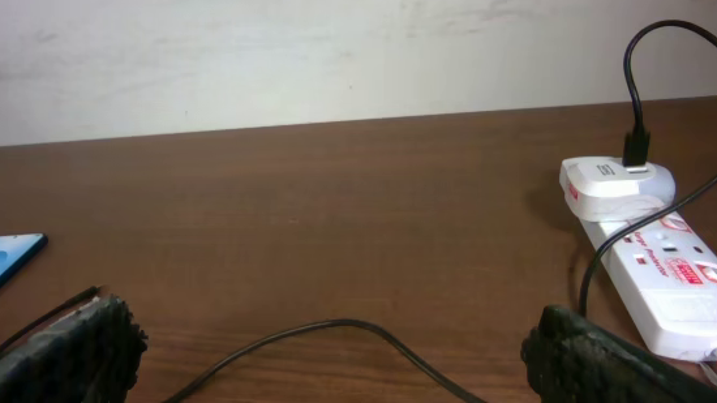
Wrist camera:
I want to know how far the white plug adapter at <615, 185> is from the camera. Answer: 31.9 cm
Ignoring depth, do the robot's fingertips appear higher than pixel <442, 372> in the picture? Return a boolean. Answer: true
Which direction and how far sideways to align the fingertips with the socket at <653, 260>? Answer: 21.6 cm right
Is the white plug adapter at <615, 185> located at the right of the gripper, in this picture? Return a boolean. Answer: true
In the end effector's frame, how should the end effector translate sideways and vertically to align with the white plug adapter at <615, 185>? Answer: 21.1 cm right and 7.5 cm down
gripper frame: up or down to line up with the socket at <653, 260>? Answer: down
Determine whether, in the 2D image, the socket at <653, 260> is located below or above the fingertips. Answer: above
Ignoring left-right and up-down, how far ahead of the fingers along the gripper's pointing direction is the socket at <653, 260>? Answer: 16.4 cm
